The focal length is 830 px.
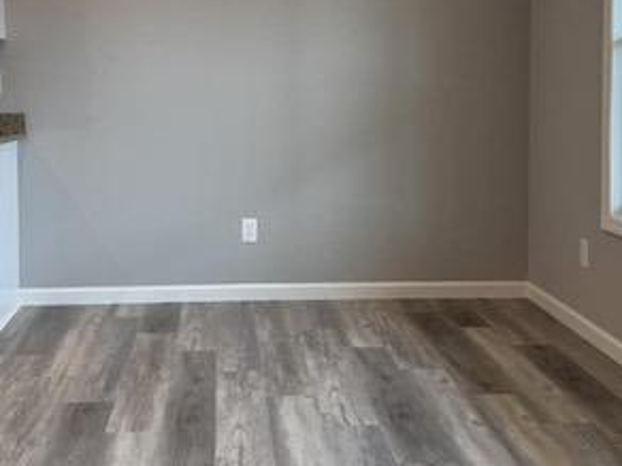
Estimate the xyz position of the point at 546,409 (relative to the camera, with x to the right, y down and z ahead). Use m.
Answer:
(0.79, 0.59, 3.00)

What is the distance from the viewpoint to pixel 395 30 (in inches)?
166

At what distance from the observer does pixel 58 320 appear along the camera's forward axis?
4.00 m

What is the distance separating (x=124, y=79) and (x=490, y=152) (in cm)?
193

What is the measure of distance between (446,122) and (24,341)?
2.31 metres

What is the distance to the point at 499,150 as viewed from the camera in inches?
172

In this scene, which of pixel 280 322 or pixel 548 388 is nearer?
pixel 548 388

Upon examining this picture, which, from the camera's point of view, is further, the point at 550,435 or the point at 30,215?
the point at 30,215

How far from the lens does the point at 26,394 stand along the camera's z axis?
3060 millimetres

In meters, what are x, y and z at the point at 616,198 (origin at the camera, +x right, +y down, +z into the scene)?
(1.24, -0.15, 3.50)

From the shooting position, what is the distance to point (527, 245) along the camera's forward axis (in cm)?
447

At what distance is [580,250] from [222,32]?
78.3 inches

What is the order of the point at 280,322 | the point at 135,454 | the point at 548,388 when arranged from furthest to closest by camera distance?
the point at 280,322
the point at 548,388
the point at 135,454

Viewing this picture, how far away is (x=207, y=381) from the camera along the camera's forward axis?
3.21 meters

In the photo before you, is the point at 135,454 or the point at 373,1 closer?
the point at 135,454

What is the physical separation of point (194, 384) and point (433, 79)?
2.04 m

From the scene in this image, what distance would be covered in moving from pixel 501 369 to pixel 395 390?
0.49 m

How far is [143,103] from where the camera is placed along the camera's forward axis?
4.16 meters

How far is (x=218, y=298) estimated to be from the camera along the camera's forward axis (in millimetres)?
4342

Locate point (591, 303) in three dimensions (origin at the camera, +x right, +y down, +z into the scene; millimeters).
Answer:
(1195, 287, 3739)

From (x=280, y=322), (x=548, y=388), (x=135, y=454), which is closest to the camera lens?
(x=135, y=454)

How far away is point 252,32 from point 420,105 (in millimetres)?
944

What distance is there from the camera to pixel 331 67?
422 centimetres
